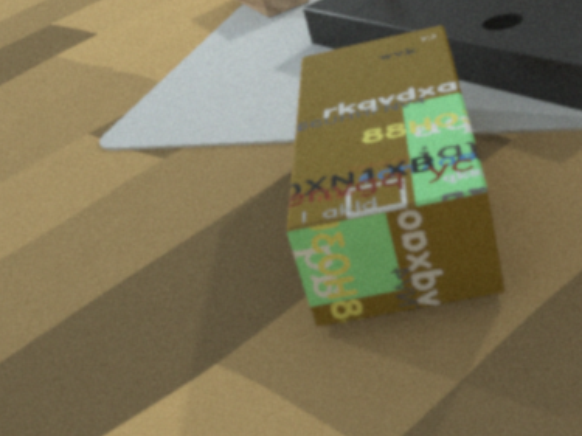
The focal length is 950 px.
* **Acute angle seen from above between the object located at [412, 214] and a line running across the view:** 87 deg
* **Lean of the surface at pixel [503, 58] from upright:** 1 deg
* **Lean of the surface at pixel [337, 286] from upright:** 0 deg
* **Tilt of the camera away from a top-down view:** 61 deg
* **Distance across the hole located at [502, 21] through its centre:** 1.4 centimetres
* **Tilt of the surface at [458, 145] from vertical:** 90 deg
